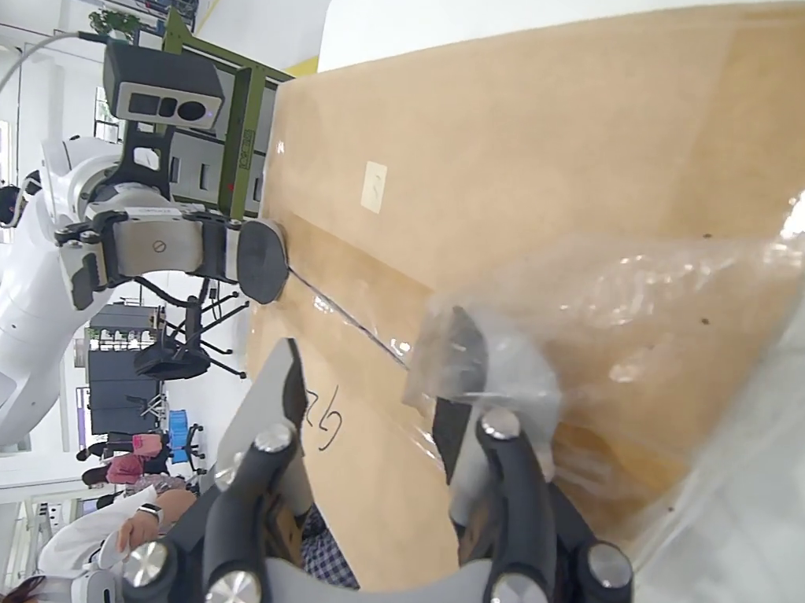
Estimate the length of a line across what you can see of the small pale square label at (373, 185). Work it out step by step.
Actual size ≈ 2.2 cm
Edges: (370, 210), (377, 163)
Size in pixels = √((377 − 370)² + (210 − 163)²) = 48 px
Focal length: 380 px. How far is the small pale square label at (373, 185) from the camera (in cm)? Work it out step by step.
Depth = focal length × actual size ÷ size in pixels = 380 × 2.2 ÷ 48 = 17.4 cm
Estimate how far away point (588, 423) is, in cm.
10.2
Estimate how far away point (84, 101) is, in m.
4.69
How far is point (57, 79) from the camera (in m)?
4.53
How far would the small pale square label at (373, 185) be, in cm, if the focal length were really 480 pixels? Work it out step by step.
Depth = focal length × actual size ÷ size in pixels = 480 × 2.2 ÷ 48 = 22.0 cm
